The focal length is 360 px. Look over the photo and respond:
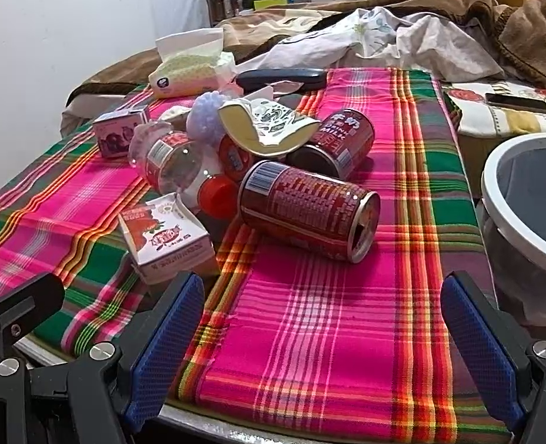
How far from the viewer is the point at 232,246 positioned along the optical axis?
263 millimetres

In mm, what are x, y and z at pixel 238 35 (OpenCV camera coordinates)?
(-140, -669, 1195)

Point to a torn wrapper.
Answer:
[266, 128]

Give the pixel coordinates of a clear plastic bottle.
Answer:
(172,161)

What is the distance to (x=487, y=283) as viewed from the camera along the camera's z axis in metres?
0.198

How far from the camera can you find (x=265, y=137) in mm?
282

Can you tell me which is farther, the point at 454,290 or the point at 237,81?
the point at 237,81

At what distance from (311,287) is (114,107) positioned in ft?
1.872

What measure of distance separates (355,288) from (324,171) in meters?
0.097

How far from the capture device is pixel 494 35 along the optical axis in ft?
2.434

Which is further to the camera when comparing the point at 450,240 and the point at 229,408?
the point at 450,240

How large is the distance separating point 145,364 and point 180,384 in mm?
109

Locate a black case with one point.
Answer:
(280, 79)

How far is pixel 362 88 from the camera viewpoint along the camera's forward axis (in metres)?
0.488

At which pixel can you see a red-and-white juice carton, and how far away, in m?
(166, 237), 0.226 m

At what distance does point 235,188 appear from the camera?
26.0 cm

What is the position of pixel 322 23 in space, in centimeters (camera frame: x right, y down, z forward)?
(13.1, -57.1, 93.0)

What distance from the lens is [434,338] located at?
0.177 m

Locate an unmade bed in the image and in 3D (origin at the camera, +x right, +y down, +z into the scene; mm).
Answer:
(533,46), at (707, -470, 716)

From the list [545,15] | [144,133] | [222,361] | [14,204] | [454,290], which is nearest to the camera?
[454,290]

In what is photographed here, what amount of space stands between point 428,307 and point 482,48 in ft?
2.881

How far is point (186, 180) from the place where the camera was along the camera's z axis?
27.7 cm
